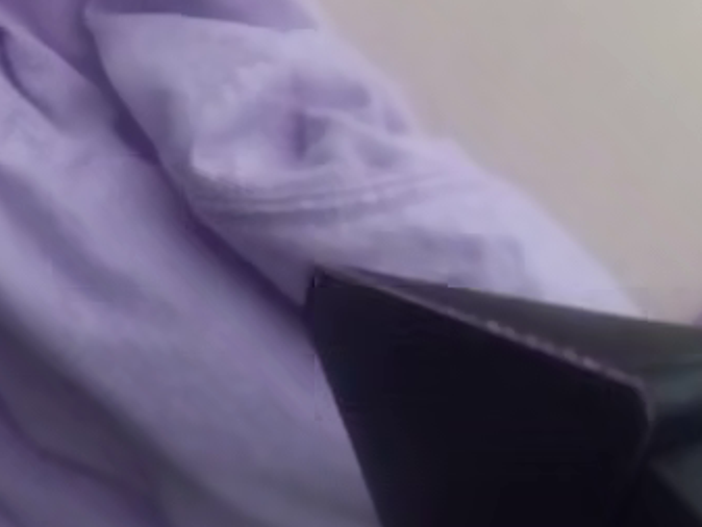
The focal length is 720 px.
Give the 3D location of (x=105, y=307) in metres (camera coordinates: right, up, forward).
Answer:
(-0.052, -0.010, 0.147)

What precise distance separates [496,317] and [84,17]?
0.417 ft

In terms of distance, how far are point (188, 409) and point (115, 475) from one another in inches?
2.43

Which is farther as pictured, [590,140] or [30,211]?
[590,140]

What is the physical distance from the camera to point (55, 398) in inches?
6.67

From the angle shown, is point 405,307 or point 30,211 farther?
point 30,211

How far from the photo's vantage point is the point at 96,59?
0.156 m

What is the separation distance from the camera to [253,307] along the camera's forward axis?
152mm

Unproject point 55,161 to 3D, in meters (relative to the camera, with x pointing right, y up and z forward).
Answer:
(-0.063, 0.021, 0.143)

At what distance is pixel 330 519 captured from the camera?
6.92 inches

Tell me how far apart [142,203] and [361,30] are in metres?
0.082

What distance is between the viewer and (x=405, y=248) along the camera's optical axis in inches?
5.33

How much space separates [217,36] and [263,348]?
0.066 m

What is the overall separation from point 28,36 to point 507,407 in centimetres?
14.7

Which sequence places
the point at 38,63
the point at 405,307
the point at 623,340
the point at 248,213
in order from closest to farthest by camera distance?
the point at 623,340 → the point at 405,307 → the point at 248,213 → the point at 38,63

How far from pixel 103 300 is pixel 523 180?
0.394 feet

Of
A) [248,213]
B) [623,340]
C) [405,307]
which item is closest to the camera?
[623,340]

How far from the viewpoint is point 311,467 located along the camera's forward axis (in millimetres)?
159

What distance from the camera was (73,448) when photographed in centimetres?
18.6

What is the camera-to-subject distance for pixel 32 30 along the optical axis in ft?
0.531

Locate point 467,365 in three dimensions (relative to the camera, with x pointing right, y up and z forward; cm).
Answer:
(1.4, -1.2, 8.1)

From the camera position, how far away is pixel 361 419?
107 millimetres

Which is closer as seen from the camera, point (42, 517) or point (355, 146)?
point (355, 146)
